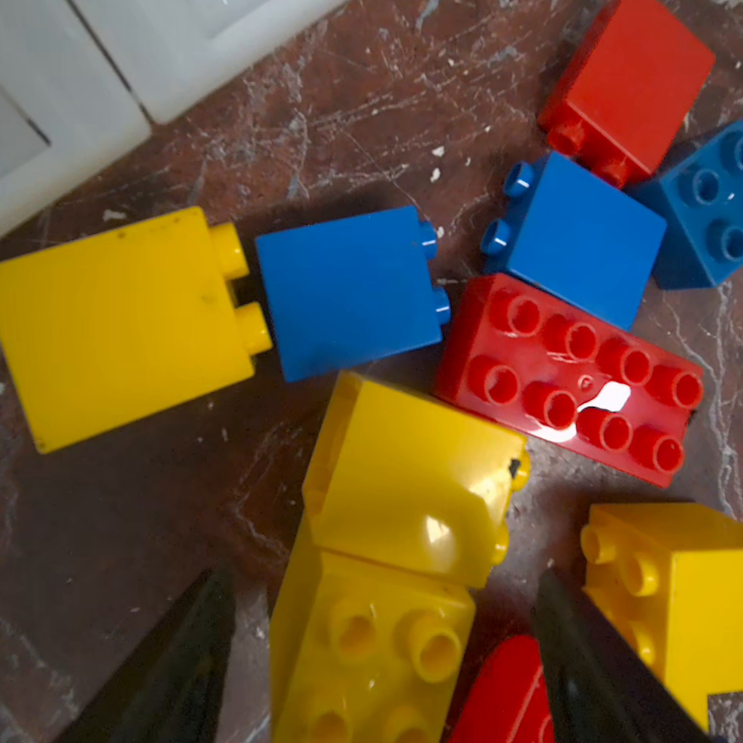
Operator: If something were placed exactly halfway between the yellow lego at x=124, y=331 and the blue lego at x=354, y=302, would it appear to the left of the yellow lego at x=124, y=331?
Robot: No
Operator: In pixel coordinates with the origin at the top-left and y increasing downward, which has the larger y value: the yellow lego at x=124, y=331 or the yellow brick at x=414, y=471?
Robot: The yellow brick
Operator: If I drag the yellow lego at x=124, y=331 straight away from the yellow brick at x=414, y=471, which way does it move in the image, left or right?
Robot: Left
